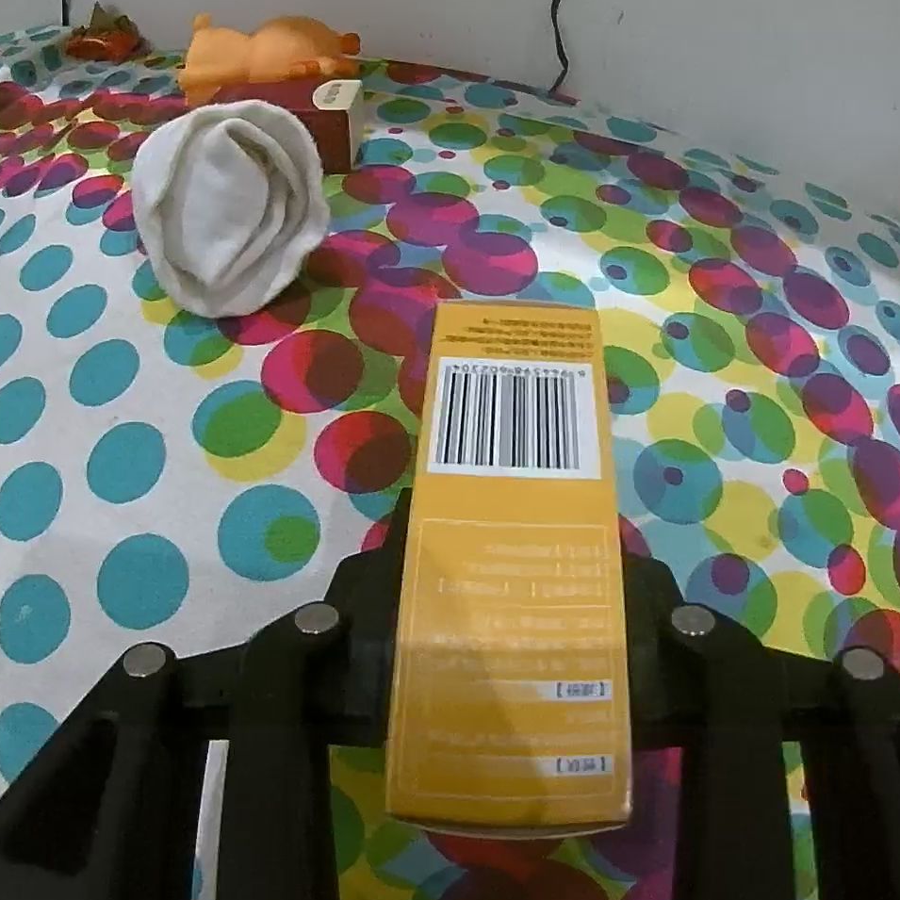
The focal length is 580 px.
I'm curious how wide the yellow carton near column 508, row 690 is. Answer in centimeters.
About 2.8 centimeters.

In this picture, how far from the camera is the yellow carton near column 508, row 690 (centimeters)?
6.2 centimeters.

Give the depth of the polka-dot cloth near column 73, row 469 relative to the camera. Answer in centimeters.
It's roughly 12.2 centimeters from the lens.

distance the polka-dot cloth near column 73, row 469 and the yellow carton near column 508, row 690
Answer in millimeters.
About 131 millimeters.

